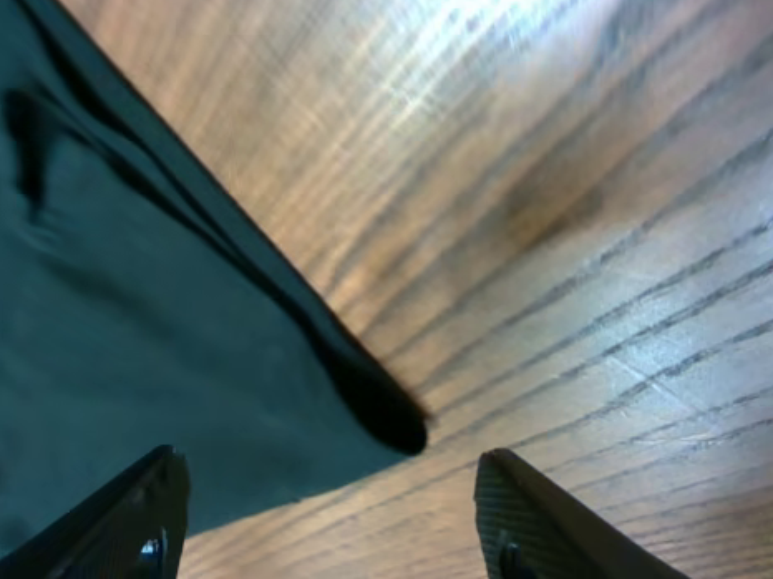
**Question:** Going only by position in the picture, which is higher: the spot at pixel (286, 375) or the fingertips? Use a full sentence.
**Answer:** The spot at pixel (286, 375) is higher in the picture.

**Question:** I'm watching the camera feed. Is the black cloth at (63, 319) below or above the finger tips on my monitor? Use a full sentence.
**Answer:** The black cloth at (63, 319) appears above the finger tips in the picture.

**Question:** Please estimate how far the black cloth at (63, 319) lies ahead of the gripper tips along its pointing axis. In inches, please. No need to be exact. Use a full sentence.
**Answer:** Only counting the approach direction, the black cloth at (63, 319) is forward of the fingertip plane by 4 inches.

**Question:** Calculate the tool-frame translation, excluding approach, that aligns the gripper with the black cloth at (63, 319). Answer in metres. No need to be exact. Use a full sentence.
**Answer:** The sideways and vertical offset from the gripper's axis to the black cloth at (63, 319) is 0.10 metres left and 0.03 metres down.

